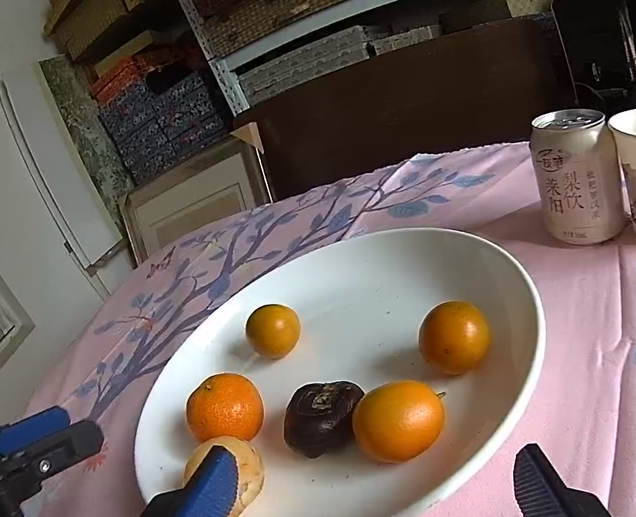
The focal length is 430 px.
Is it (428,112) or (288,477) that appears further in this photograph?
(428,112)

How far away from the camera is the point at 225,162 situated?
1274 millimetres

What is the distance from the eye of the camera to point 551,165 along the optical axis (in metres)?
0.252

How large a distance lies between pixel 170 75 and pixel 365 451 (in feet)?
5.343

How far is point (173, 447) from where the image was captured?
24.3 centimetres

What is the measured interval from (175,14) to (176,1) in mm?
100

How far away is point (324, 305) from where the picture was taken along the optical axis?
1.071 feet

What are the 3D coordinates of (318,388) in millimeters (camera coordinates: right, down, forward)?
(-1, 69, 220)

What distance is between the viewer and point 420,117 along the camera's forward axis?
105.2 cm

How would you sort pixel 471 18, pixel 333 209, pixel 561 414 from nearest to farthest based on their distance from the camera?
pixel 561 414
pixel 333 209
pixel 471 18

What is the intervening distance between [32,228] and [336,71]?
1099mm

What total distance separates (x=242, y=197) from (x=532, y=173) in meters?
0.999

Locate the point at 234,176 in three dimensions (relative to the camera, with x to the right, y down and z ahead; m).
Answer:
(-0.255, -0.253, 1.274)

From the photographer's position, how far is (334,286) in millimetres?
334

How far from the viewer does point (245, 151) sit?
1229 millimetres

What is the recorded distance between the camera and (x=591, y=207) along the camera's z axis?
0.247m

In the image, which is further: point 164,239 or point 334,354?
point 164,239

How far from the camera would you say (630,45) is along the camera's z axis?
679mm

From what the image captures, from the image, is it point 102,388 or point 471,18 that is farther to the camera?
point 471,18

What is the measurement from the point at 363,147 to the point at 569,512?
3.757 ft

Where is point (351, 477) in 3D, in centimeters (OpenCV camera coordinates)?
(1.4, 10.3, 18.4)

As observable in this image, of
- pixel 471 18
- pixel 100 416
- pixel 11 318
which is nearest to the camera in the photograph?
pixel 100 416

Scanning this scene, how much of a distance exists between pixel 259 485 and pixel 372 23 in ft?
4.045
